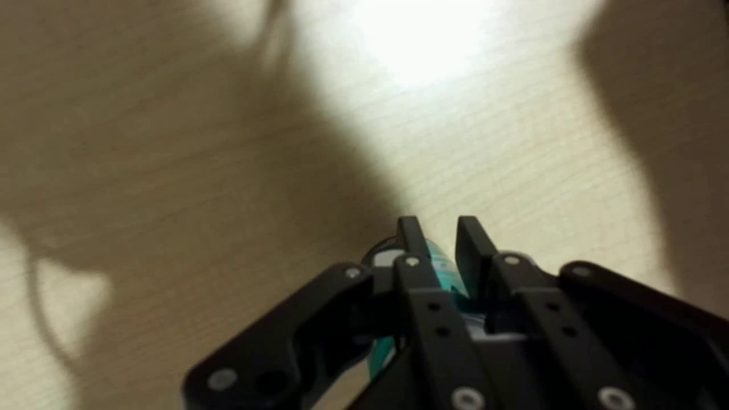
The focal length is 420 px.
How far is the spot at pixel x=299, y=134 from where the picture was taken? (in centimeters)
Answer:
22.3 centimeters.
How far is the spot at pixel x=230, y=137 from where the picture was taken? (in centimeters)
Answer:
22.1 centimeters.
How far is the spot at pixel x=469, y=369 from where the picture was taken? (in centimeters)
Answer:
7.6 centimeters.
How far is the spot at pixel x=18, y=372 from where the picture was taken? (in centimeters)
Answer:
23.3 centimeters.
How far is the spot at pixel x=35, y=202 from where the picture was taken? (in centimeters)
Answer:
21.8 centimeters.
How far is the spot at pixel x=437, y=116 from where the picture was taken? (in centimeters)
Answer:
22.8 centimeters.
